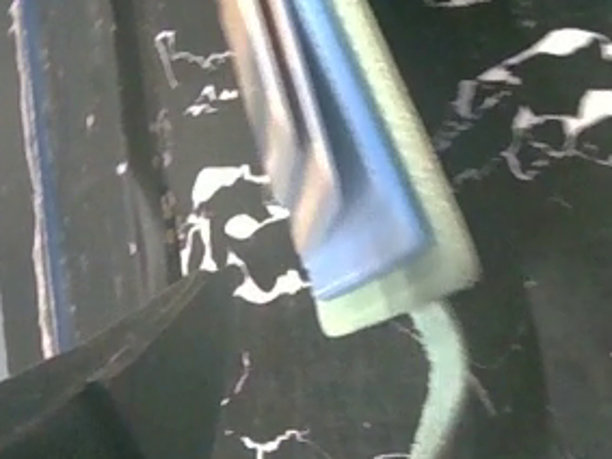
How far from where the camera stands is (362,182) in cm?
14.8

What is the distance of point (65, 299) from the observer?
372 millimetres

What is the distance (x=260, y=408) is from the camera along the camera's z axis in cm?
26.4

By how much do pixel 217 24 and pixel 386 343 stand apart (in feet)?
0.351

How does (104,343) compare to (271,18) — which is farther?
(271,18)

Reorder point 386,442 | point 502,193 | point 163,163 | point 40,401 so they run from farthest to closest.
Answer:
point 163,163 → point 386,442 → point 502,193 → point 40,401

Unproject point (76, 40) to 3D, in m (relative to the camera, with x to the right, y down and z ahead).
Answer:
(-0.082, -0.069, 0.351)

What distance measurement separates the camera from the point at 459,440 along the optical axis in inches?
7.95

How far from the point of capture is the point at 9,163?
0.400 m

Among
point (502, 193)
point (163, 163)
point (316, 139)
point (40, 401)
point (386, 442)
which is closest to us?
point (40, 401)

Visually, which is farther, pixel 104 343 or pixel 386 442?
pixel 386 442

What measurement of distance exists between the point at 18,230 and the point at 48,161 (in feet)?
0.126

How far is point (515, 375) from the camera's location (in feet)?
0.615

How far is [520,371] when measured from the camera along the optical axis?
186 millimetres

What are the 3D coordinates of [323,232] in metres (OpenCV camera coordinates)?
(0.003, 0.000, 0.158)

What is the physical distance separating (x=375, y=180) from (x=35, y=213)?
26.2 centimetres

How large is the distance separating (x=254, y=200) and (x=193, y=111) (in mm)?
40

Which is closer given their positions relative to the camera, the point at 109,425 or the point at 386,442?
the point at 109,425

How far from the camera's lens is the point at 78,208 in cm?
35.9

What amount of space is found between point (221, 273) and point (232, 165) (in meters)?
0.032

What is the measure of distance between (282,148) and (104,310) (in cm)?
20.2

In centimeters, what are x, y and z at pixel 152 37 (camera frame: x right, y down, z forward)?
(-4.8, -6.1, 30.3)

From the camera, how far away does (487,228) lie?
0.191m
